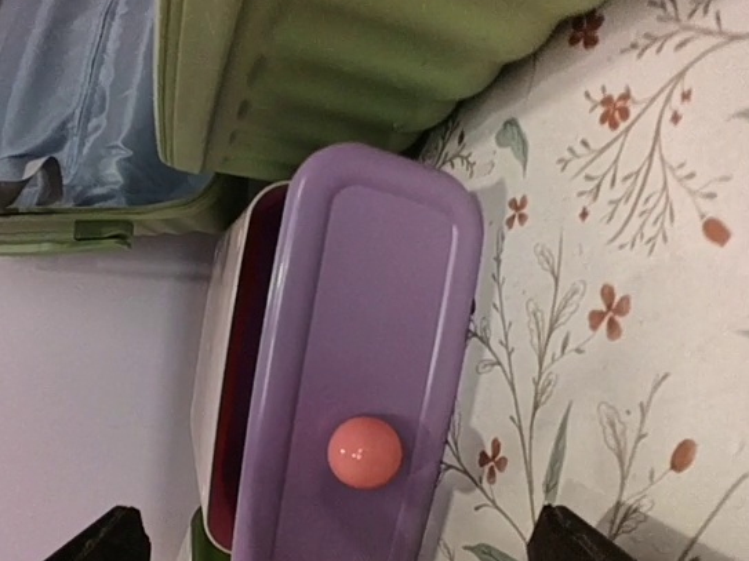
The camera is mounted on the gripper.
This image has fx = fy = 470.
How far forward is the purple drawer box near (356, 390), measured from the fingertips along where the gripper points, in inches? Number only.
2.5
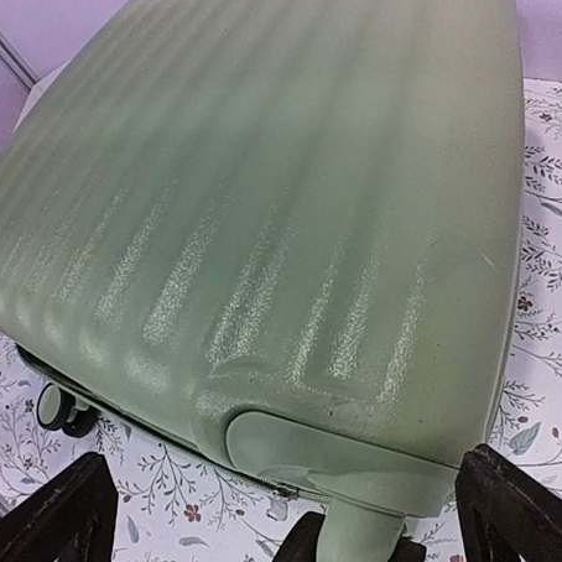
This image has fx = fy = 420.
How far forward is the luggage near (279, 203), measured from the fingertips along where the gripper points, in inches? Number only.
3.5
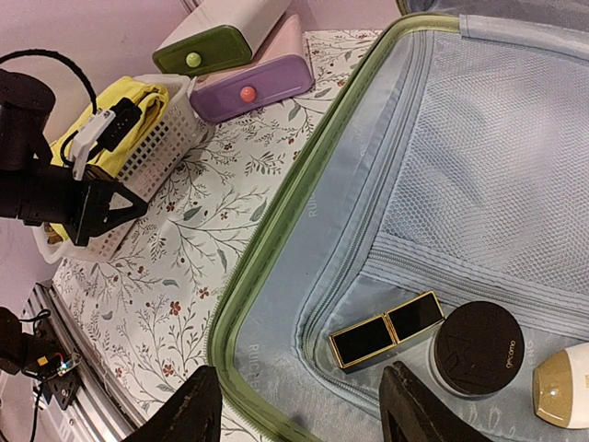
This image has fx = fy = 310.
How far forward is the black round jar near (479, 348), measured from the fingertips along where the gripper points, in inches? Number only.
1.9
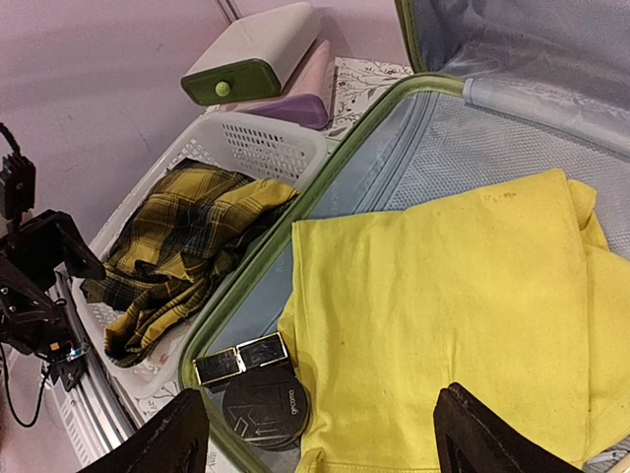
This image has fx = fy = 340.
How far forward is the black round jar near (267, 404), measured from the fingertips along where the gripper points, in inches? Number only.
3.3
